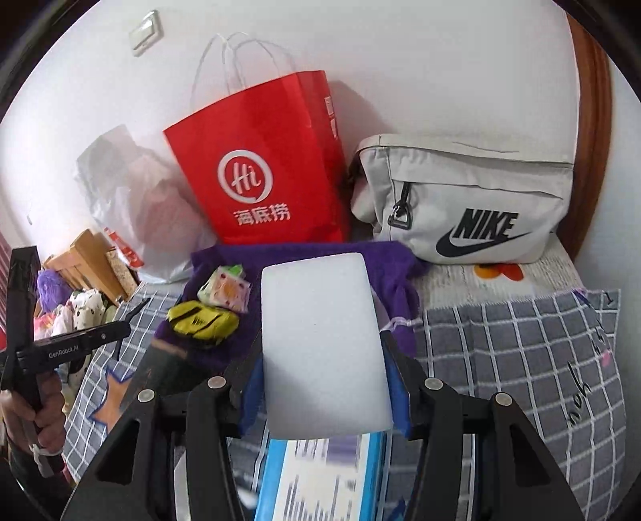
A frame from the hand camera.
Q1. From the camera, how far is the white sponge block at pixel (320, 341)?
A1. 10.0 cm.

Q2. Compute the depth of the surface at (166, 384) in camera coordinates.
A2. 21.5 cm.

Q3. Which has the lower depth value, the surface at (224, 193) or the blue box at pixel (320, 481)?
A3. The blue box at pixel (320, 481).

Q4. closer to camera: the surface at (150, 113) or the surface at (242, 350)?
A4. The surface at (242, 350).

